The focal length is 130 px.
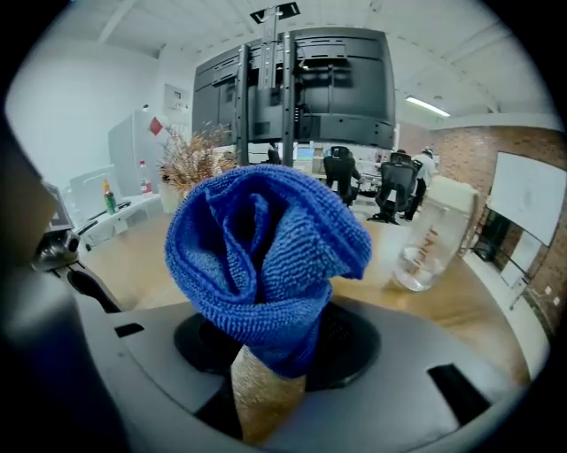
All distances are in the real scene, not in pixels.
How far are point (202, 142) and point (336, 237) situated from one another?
1.223ft

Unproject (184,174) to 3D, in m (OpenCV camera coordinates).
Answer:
(-0.265, -0.140, 0.307)

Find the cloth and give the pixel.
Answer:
[266, 256]

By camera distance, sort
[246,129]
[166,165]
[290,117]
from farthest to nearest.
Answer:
[246,129] → [290,117] → [166,165]

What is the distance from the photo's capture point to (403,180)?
4.408 ft

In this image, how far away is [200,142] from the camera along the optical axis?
26.6cm

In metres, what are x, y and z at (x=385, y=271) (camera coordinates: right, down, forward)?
(0.173, 0.076, 0.183)

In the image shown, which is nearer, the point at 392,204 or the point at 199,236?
the point at 199,236

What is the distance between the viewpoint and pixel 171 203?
1.262 ft

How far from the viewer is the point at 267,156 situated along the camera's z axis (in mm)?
1625

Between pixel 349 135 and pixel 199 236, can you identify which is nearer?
pixel 199 236

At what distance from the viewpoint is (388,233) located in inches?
11.41

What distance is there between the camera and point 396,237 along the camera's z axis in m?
0.27

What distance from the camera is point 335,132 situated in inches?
18.27

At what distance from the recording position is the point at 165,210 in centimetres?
39.8

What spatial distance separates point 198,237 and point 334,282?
179 millimetres

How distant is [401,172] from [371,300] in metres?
2.02

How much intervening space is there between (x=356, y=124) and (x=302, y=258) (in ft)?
2.10
